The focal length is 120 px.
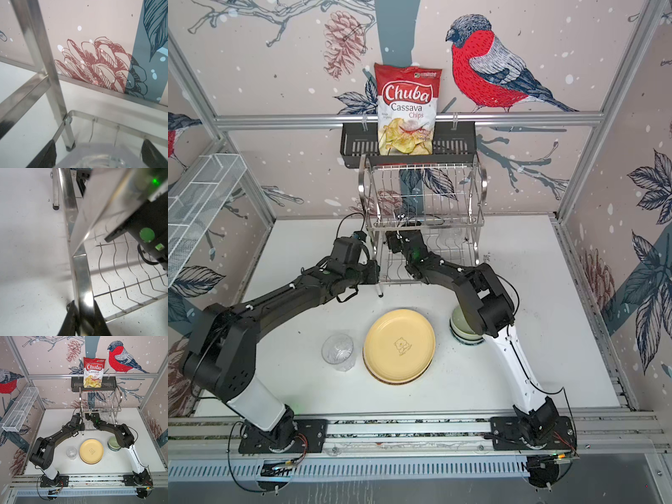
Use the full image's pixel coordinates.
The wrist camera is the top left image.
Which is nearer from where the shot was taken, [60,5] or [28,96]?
[28,96]

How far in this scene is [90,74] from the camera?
0.335 meters

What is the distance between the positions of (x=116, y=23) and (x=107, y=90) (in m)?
0.159

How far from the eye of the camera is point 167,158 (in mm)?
184

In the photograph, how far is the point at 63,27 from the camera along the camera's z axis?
29.3cm

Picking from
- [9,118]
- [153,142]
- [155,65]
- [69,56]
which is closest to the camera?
[9,118]

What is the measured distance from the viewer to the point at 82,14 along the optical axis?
25.4cm

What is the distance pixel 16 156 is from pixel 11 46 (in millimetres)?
331

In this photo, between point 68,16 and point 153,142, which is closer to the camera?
point 153,142

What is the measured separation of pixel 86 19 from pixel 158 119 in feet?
0.814

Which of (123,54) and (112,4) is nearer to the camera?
(112,4)

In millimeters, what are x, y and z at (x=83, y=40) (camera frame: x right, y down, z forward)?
(0, -99, 289)

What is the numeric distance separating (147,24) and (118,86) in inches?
6.19

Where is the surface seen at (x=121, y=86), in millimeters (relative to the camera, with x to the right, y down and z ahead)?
(101, 6, 307)

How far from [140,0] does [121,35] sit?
65 mm

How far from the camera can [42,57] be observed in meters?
0.107

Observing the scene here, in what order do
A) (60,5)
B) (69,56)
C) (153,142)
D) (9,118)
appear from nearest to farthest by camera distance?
(9,118), (153,142), (60,5), (69,56)

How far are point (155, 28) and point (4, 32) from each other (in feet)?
1.408

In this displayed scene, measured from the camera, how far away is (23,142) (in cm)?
22.8

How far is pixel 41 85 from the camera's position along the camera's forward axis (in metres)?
0.112

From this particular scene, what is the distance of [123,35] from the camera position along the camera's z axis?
0.237 metres

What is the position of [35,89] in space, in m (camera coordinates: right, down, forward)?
(-0.040, 0.004, 0.107)

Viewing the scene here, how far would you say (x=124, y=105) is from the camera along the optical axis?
261 mm
